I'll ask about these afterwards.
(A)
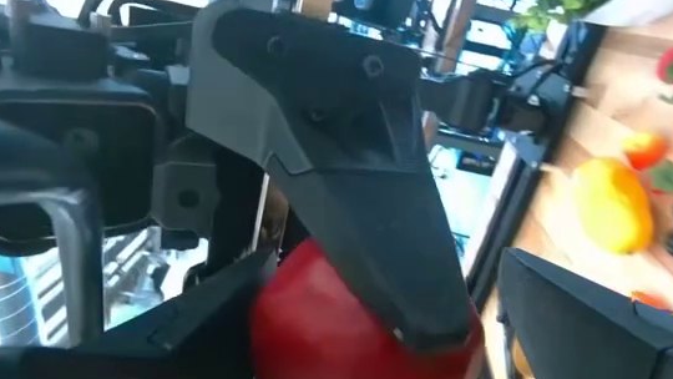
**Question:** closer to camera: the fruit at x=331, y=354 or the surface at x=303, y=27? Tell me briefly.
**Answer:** The fruit at x=331, y=354 is closer to the camera.

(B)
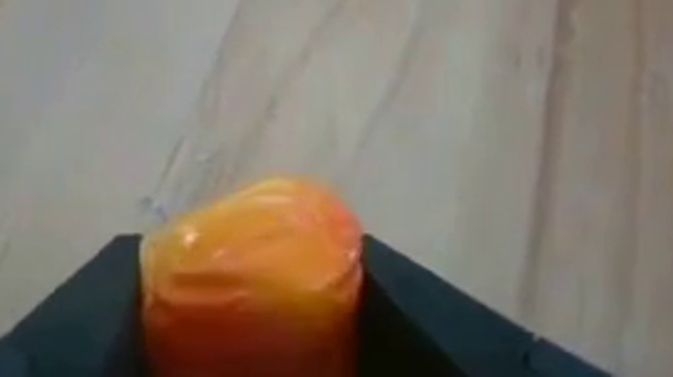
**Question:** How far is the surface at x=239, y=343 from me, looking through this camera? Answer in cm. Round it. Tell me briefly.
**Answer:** It's roughly 8 centimeters from the lens.

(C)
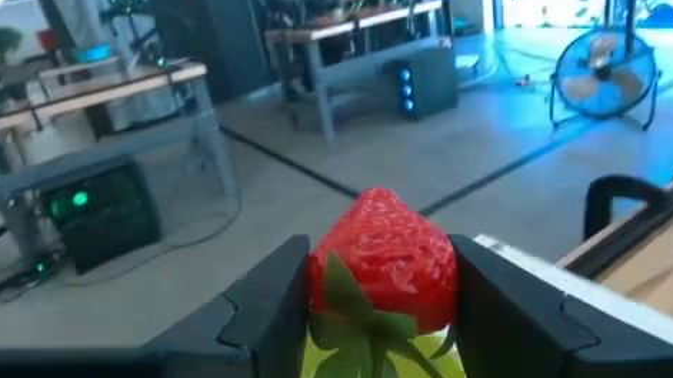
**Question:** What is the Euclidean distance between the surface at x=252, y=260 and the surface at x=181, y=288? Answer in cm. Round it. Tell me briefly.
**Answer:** Roughly 37 centimeters in a straight line.

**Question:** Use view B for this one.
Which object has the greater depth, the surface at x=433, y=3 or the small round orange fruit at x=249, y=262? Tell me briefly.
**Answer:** I think the surface at x=433, y=3.

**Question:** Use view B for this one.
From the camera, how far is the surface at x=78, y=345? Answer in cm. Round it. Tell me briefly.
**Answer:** It's roughly 7 centimeters from the lens.

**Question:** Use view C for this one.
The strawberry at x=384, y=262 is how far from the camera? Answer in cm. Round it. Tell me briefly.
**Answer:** The depth is 9 centimeters.

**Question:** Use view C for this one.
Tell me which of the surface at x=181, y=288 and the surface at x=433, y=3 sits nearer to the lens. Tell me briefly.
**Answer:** The surface at x=181, y=288 is closer to the camera.

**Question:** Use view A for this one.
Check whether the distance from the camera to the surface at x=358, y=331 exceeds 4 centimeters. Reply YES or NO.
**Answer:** YES

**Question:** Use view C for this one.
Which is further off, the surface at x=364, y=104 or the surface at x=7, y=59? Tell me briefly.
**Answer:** It would be the surface at x=364, y=104.

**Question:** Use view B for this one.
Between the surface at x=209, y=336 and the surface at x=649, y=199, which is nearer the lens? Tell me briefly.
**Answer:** Pretty sure it's the surface at x=209, y=336.

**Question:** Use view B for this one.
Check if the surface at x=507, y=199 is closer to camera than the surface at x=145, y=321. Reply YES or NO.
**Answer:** NO

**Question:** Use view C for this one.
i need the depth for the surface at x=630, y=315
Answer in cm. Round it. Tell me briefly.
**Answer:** I'd estimate 26 centimeters.

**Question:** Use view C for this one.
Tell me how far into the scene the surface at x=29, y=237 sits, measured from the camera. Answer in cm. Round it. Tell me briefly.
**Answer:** Approximately 262 centimeters.

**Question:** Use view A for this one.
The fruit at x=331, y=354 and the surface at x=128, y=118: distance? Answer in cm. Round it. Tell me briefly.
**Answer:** About 9 centimeters.

